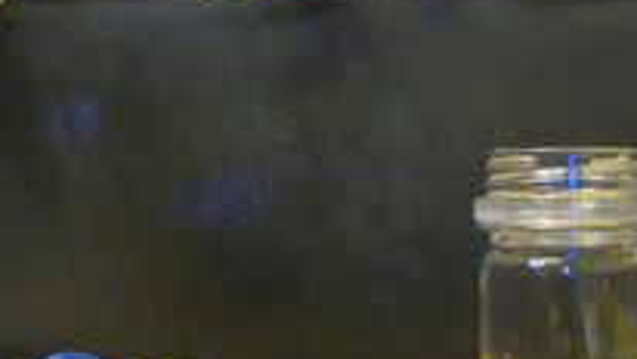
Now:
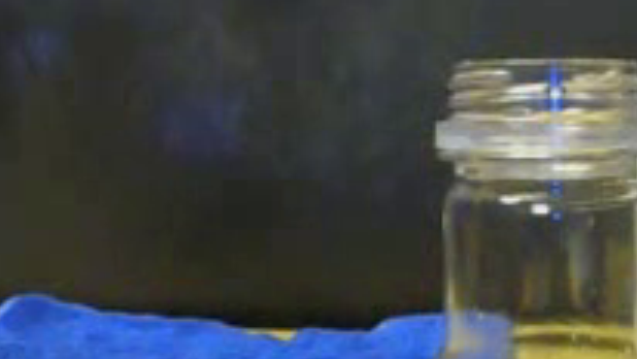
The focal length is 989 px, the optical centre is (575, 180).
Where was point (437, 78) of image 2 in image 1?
[470, 159]
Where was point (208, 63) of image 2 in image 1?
[247, 136]
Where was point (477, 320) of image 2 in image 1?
out of view
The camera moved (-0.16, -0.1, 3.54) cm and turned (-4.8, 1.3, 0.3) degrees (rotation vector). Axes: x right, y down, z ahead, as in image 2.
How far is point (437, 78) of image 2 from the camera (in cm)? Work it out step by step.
Match in image 1: (470, 159)
Lens distortion: too large to triangulate
Depth by eye ≈ 67.2 cm
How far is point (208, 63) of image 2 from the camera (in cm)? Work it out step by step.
Match in image 1: (247, 136)
Lens distortion: too large to triangulate
Depth by eye ≈ 67.2 cm
